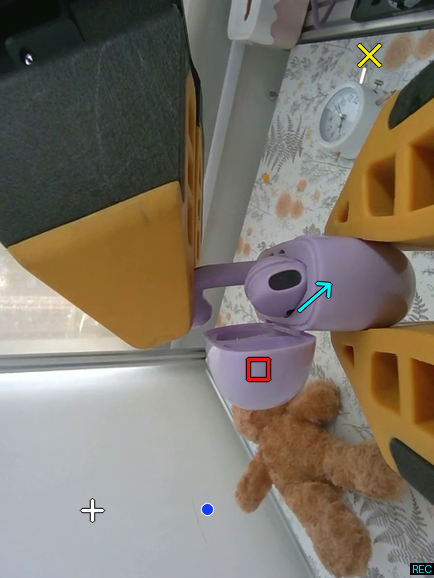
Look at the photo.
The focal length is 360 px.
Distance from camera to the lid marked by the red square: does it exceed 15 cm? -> Nope
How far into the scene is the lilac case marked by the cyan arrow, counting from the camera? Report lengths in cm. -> 6.7 cm
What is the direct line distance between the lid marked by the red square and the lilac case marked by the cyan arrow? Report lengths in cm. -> 2.2 cm
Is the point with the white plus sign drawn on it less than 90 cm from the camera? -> Yep
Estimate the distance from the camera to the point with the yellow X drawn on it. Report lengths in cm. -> 46.1 cm
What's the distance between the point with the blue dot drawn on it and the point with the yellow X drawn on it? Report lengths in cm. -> 76.1 cm
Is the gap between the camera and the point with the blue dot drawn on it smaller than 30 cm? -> Nope
